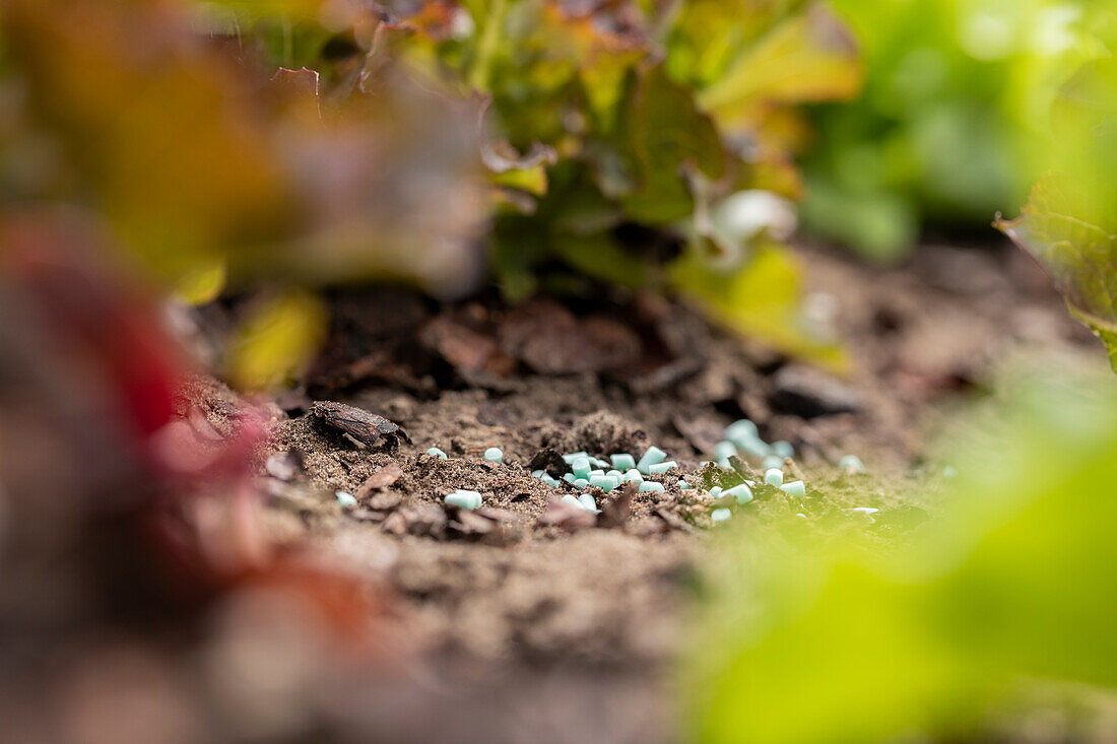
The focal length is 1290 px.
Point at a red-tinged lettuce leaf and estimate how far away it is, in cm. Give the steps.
Position in the image: (668, 147)
Edges: (662, 66), (667, 223)
Apparent span = √((667 - 662)² + (223 - 66)²) = 157 px
Physical span ≈ 2.9 cm
Distance from the camera = focal length · physical span / apparent span = 1290 · 2.9 / 157 = 23.8 cm
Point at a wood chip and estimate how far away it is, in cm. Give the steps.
Position in the image: (359, 424)
Edges: (312, 406), (410, 443)
Apparent span = √((410 - 312)² + (443 - 406)²) = 105 px
Physical span ≈ 1.6 cm
Distance from the camera = focal length · physical span / apparent span = 1290 · 1.6 / 105 = 19.7 cm
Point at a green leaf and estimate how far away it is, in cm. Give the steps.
Position in the image: (759, 301)
Edges: (678, 259), (848, 359)
Apparent span = √((848 - 678)² + (359 - 259)²) = 197 px
Physical span ≈ 4.1 cm
Distance from the camera = focal length · physical span / apparent span = 1290 · 4.1 / 197 = 26.8 cm
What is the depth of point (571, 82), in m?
0.237
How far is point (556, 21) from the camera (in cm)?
23.3
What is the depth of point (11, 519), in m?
0.132
